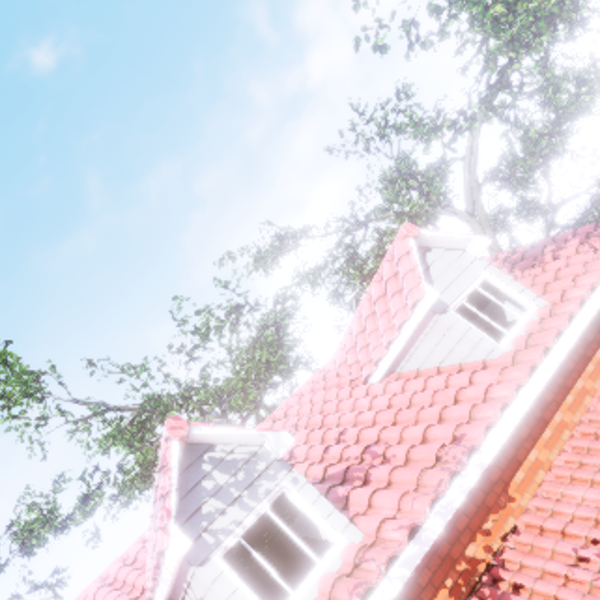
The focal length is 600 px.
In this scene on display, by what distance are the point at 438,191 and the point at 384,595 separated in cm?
1468

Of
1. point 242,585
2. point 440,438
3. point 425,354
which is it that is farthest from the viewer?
point 425,354

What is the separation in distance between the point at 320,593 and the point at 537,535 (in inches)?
121

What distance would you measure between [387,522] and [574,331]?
483cm

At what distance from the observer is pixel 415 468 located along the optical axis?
348 inches

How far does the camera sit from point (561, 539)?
8.49 metres

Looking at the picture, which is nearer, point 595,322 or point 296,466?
point 296,466

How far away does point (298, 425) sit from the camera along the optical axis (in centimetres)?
1284

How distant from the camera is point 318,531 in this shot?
346 inches

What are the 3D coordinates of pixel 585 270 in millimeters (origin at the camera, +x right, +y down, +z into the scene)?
(5247, -581, 12265)

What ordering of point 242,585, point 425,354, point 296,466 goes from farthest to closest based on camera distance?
point 425,354, point 296,466, point 242,585

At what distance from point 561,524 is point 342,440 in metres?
3.66

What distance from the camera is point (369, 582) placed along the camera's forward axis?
716 cm

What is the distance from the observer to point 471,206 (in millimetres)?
23499

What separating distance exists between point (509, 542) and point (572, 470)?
156 cm

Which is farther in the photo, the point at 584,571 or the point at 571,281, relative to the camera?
the point at 571,281

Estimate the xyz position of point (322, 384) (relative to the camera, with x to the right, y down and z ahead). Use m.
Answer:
(0.42, 1.96, 14.32)

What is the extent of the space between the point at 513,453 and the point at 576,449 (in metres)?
1.00

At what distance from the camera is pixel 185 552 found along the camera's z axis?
286 inches

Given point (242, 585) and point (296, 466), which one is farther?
point (296, 466)

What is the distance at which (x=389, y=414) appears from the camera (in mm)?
10860

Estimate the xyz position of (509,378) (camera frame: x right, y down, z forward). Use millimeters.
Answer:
(3153, 1211, 9988)

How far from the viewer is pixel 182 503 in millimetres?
7745
